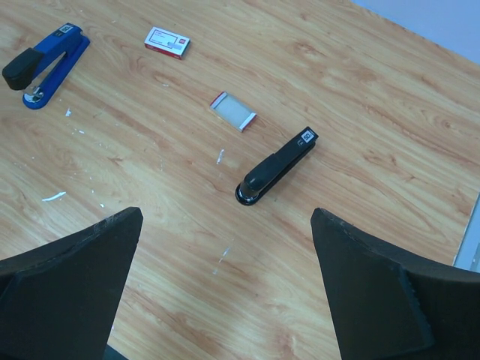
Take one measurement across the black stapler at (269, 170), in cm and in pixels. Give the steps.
Real size: about 15.0 cm
Edges: (238, 201), (311, 130)
Size in pixels = sqrt((311 - 238)^2 + (201 - 130)^2) = 102 px
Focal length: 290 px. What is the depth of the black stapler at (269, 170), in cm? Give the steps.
Distance from the camera = focal length * real size / size in pixels = 290 * 15.0 / 102 = 42.6 cm
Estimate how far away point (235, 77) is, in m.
0.497
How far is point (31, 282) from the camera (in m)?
0.072
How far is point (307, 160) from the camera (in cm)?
45.9
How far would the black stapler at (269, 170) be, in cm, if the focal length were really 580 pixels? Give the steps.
Distance from the camera = focal length * real size / size in pixels = 580 * 15.0 / 102 = 85.3 cm
